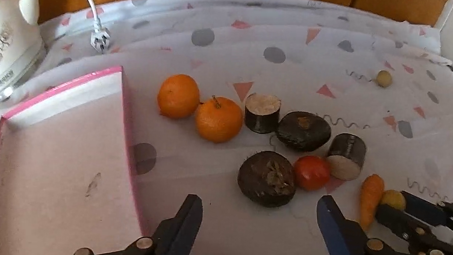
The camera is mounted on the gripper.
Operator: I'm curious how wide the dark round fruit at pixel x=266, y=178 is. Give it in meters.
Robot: 0.043 m.
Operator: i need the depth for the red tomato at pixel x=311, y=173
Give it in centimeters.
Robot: 17.1 cm.
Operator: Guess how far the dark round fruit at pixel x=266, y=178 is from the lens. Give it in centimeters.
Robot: 15.9 cm.
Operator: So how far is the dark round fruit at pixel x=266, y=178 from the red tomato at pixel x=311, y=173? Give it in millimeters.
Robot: 37 mm.
